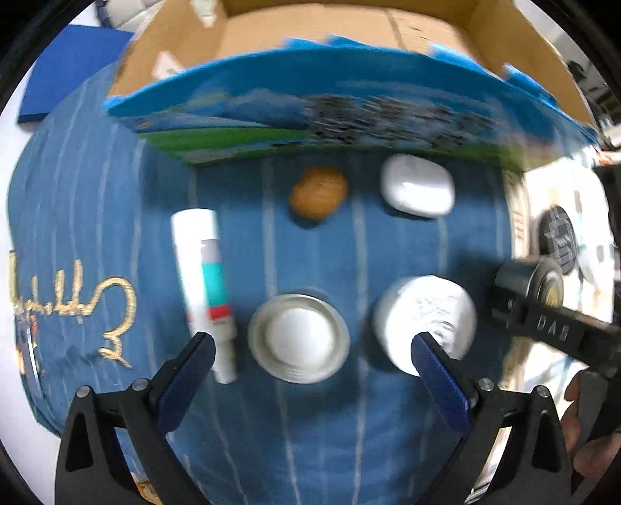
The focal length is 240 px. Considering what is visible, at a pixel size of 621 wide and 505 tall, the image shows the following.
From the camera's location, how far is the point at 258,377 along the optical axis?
16.8cm

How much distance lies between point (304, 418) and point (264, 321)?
94 millimetres

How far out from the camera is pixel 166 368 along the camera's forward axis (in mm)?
72

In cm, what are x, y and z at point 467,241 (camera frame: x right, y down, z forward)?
(12.2, -1.7, 15.9)

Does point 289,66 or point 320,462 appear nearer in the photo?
point 289,66

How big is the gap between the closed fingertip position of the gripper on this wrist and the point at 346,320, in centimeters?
4.3

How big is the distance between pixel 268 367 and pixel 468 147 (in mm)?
211

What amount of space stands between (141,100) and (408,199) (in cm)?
17.0

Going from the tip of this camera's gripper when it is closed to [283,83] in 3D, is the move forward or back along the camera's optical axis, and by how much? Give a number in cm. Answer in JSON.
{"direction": "back", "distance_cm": 4.9}

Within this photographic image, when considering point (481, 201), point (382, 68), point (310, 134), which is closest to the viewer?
point (382, 68)

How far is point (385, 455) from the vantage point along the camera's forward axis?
16.3 cm

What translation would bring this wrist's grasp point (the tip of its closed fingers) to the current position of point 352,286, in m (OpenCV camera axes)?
(0.028, -0.019, 0.034)

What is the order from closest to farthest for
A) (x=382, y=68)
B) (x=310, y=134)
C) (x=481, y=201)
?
(x=382, y=68) → (x=310, y=134) → (x=481, y=201)

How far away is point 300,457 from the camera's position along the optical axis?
168mm

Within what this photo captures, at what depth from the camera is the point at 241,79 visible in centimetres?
7.5

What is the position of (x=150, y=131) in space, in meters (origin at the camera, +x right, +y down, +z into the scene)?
(-0.094, -0.077, 0.100)

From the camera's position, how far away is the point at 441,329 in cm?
13.0

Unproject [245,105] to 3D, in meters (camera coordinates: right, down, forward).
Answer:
(-0.033, -0.078, 0.096)

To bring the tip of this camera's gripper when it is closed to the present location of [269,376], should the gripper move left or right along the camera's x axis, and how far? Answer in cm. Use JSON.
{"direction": "left", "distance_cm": 3.3}

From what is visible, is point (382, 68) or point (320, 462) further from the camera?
point (320, 462)

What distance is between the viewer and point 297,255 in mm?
166

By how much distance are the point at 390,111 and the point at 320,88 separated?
0.041 metres

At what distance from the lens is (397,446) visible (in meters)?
0.163

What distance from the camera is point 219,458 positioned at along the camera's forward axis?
171 millimetres

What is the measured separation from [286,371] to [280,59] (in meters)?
0.174

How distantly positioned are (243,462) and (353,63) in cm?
30.7

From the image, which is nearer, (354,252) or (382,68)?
(382,68)
